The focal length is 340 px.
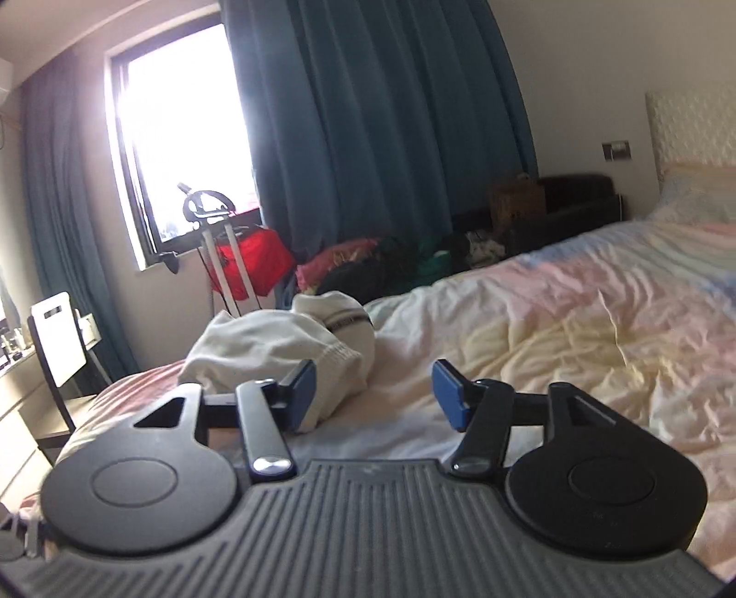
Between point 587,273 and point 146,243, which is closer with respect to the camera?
point 587,273

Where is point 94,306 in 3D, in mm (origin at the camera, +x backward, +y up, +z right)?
(-1487, -113, -1613)

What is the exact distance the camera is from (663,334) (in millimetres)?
390

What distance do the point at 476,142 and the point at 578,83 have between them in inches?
27.50

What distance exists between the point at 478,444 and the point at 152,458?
0.067 m

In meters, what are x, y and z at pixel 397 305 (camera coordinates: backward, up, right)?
(-0.750, -0.041, 0.050)

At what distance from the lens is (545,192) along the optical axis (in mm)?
1611

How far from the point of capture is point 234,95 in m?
1.598

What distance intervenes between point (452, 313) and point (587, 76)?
1.481 meters

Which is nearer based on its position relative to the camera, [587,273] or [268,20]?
[587,273]

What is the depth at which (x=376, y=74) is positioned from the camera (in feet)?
5.095

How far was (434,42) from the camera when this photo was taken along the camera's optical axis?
1.581 metres

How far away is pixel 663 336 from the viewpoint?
38.4 cm

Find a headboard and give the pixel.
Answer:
(690, 129)

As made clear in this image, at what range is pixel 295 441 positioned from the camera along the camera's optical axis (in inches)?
15.53

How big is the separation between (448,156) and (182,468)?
1.909 meters

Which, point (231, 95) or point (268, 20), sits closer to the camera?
point (268, 20)

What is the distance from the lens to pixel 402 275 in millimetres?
1283
